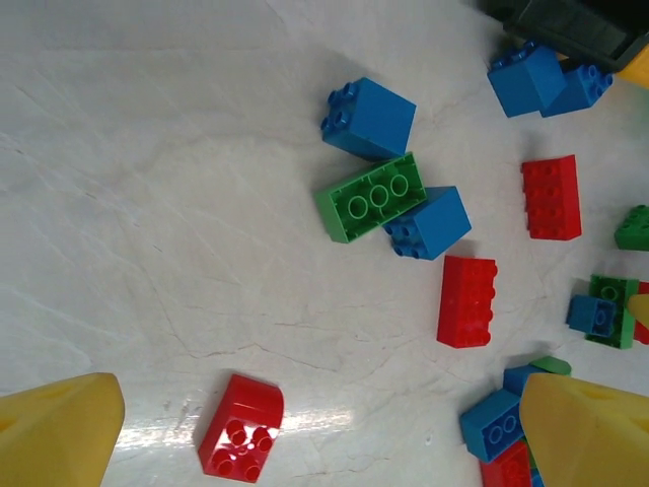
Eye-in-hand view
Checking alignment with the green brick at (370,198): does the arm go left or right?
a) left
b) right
b

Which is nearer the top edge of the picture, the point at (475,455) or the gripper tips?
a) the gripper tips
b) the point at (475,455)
a

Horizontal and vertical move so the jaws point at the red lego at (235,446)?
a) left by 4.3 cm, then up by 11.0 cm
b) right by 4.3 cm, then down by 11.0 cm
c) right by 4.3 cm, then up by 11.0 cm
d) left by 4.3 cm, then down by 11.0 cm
d

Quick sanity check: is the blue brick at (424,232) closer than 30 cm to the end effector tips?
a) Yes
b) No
a

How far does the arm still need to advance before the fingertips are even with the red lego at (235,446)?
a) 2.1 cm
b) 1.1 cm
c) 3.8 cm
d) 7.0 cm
d

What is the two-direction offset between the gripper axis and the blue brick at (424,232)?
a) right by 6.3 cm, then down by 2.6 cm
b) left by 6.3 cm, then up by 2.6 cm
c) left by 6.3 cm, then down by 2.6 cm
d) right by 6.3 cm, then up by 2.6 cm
a

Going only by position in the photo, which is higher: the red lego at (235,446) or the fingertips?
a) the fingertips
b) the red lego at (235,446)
a

